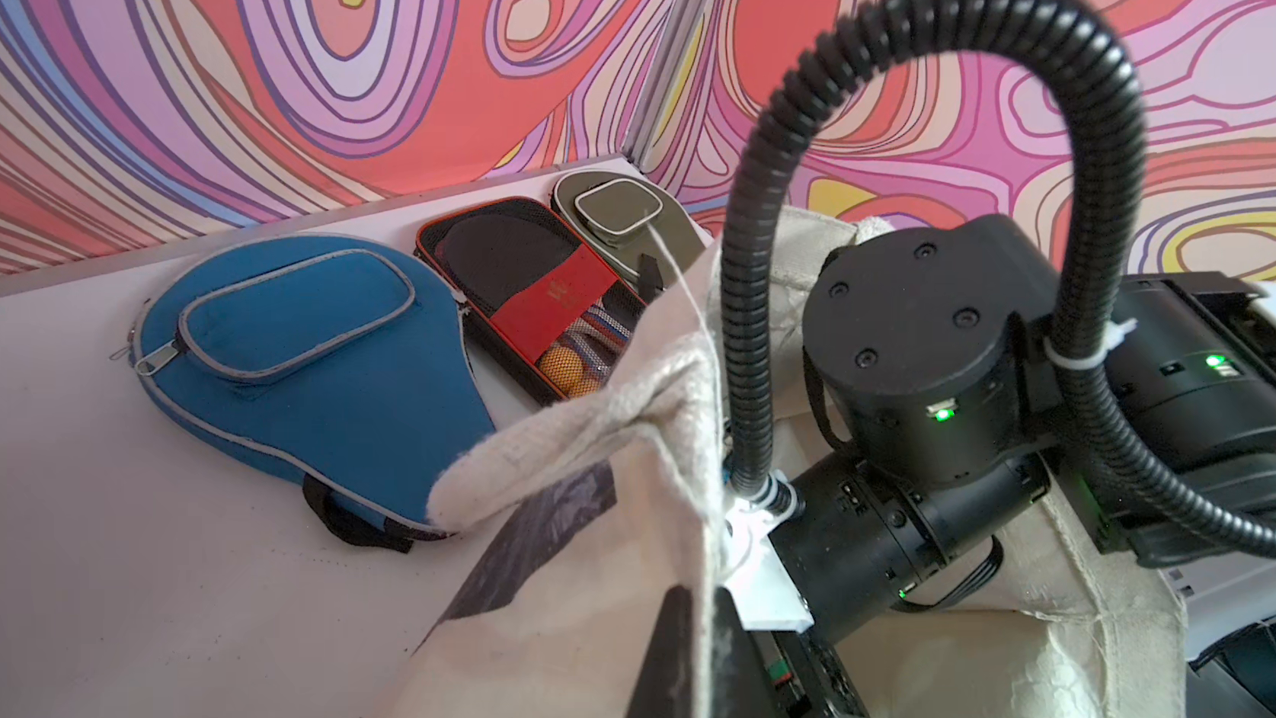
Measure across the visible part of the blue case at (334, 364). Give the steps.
Real size ~ 19.8 cm
Opposite edges: (261, 469), (410, 257)
Size in the image = sqrt((410 - 261)**2 + (469 - 257)**2) = 259 px
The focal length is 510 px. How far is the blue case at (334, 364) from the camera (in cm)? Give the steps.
Depth = focal length * real size / size in the image = 510 * 19.8 / 259 = 39.0 cm
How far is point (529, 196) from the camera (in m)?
0.680
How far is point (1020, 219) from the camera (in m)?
0.625
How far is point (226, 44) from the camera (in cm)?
39.2
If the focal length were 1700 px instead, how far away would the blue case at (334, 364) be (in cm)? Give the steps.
Depth = focal length * real size / size in the image = 1700 * 19.8 / 259 = 130.0 cm
